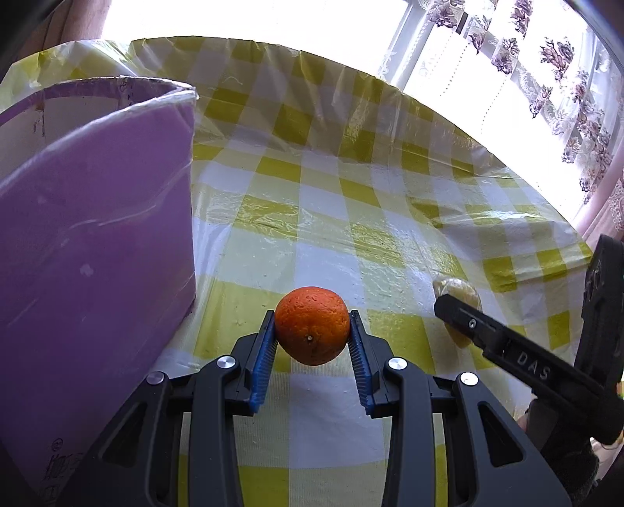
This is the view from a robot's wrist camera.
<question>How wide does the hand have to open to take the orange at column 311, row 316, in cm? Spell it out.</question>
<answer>Three centimetres.</answer>
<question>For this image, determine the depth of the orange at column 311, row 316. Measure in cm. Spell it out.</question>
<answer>Ten centimetres.</answer>
